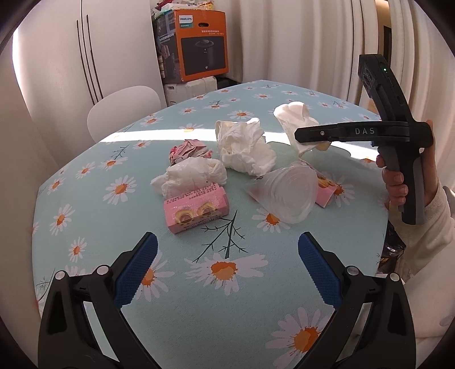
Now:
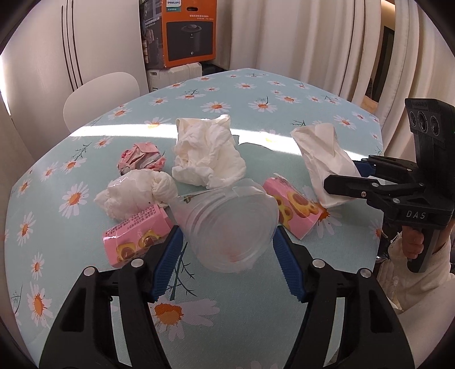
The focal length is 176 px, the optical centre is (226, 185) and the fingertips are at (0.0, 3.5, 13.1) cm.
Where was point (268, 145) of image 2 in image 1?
[289, 142]
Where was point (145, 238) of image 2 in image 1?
[203, 208]
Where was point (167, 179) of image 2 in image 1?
[220, 164]
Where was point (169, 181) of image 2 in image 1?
[222, 165]
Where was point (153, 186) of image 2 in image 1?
[208, 170]
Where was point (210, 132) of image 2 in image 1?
[247, 129]
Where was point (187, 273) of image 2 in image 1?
[239, 235]
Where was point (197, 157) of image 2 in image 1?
[239, 148]
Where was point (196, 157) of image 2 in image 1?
[238, 148]
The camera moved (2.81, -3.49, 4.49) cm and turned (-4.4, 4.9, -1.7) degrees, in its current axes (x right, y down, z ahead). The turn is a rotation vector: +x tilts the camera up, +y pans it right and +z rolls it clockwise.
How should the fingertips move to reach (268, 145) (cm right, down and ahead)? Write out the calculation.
Match in image 1: (289, 142)
Lens distortion: too large to triangulate
Depth by eye ≈ 24.5 cm
Right of the camera ≈ 6.0 cm
Down from the camera ≈ -5.8 cm
Offset = (right, down, depth) - fingertips = (6.0, -5.8, 24.5) - (0.0, 3.5, 13.1) = (6.0, -9.3, 11.4) cm
If I closed now, would that point be between the fingertips? no
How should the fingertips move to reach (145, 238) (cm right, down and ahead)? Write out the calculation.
Match in image 1: (203, 208)
Lens distortion: too large to triangulate
Depth by eye ≈ 11.8 cm
Right of the camera ≈ -6.2 cm
Down from the camera ≈ 4.1 cm
Offset = (right, down, depth) - fingertips = (-6.2, 4.1, 11.8) - (0.0, 3.5, 13.1) = (-6.2, 0.6, -1.3) cm
If I closed now, would that point be between the fingertips? no
